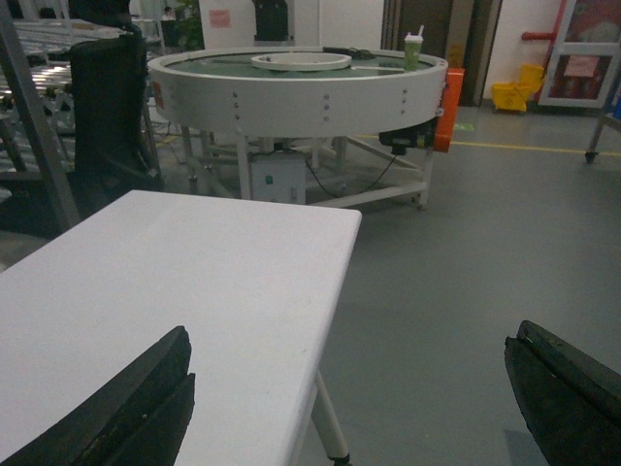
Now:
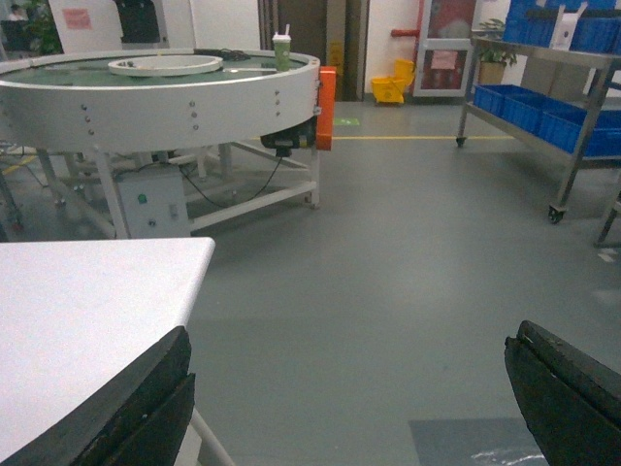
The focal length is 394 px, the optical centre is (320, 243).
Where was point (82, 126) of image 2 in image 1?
[231, 111]
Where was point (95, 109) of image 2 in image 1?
[244, 96]
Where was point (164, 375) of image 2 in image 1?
on the gripper
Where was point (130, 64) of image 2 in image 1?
[268, 59]
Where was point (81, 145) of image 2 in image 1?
[228, 127]
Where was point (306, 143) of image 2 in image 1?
[423, 143]
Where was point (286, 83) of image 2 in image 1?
[414, 83]
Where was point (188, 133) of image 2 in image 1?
[319, 124]
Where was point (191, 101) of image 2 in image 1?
[326, 94]
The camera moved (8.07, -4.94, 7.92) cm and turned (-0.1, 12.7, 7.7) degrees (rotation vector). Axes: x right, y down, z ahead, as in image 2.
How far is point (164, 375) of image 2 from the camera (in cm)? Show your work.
In image 1: it moves with the camera, so can't triangulate
Estimated depth ≈ 8.6 cm
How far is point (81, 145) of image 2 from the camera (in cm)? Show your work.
In image 1: (228, 127)
Lens distortion: small
With the camera's turn undone = (228, 127) rotated by (0.1, -12.7, -7.7) degrees = (113, 137)
Shift in x = 113 - 81 = 32 px
Pixels from centre = 113 - 320 = -207 px
Depth = (focal length * move right - pixels from centre * move ahead) / shift = (394 * 8.07 - (-207) * 7.92) / 32 = (3179.58 - (-1639.44)) / 32 = 4819.02 / 32 = 150.6 cm
